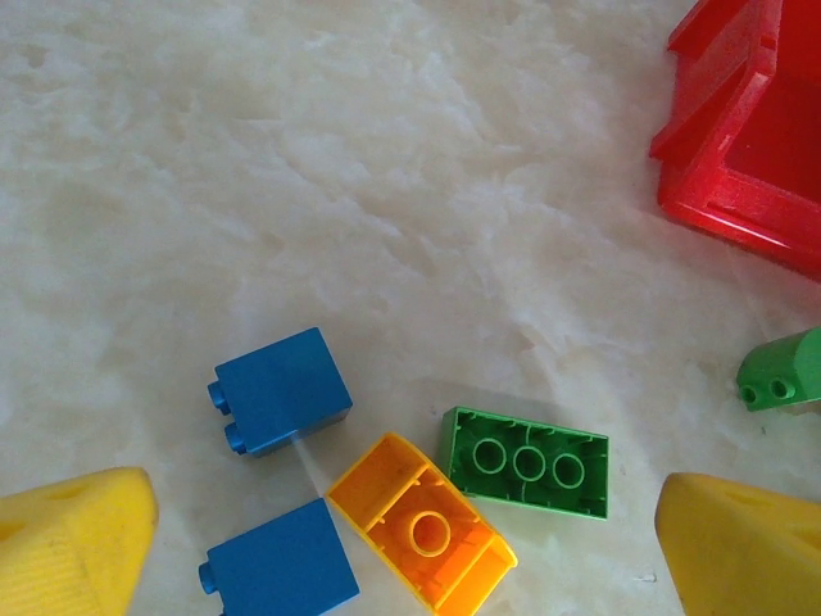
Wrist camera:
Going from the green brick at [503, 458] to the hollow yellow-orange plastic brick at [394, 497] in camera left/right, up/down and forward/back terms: 4.1 centimetres left, 0.3 centimetres down and 3.2 centimetres back.
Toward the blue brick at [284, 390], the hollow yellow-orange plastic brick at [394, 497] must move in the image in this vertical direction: up.
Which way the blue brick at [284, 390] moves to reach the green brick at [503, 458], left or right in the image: right.
